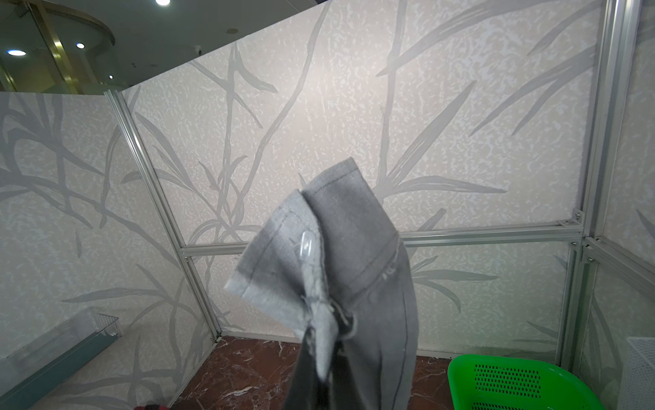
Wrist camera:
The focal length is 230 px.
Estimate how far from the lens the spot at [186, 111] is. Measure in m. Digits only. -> 0.713
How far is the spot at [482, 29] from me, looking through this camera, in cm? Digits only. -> 45.5
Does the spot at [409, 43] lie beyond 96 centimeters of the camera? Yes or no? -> No.
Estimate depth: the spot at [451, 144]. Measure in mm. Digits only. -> 540
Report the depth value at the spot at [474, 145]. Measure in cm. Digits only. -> 52.7
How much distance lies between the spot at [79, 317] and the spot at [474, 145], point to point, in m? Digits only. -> 1.100
